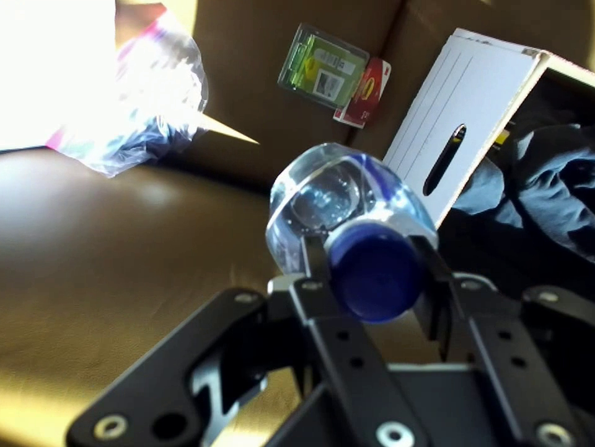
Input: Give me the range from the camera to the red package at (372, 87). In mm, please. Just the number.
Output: 751
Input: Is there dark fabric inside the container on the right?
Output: Yes, there is.
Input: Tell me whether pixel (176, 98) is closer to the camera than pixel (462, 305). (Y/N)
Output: N
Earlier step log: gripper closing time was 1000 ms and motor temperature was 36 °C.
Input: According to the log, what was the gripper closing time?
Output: 1000 ms
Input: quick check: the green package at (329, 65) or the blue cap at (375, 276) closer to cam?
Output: blue cap
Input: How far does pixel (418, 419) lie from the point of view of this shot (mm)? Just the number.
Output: 74
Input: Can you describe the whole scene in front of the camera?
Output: A black gripper holds a clear bottle with a blue cap above a brown surface. Behind it are a green package, a red package and some crinkled clear plastic. On the right is a white-sided box with an oval handle hole and dark fabric inside, and bright light washes out the upper left.
